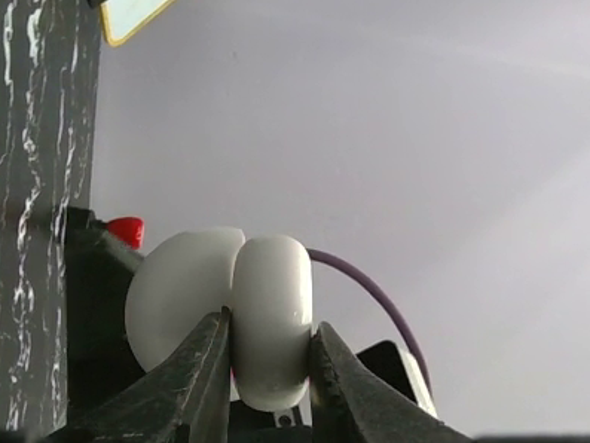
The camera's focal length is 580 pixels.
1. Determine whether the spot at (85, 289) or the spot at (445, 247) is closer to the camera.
spot at (85, 289)
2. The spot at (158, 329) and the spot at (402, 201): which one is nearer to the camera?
spot at (158, 329)
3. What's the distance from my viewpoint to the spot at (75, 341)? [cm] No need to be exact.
21
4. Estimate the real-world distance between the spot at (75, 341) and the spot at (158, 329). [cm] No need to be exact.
8
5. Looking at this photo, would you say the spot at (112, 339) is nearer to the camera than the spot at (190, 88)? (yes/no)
yes
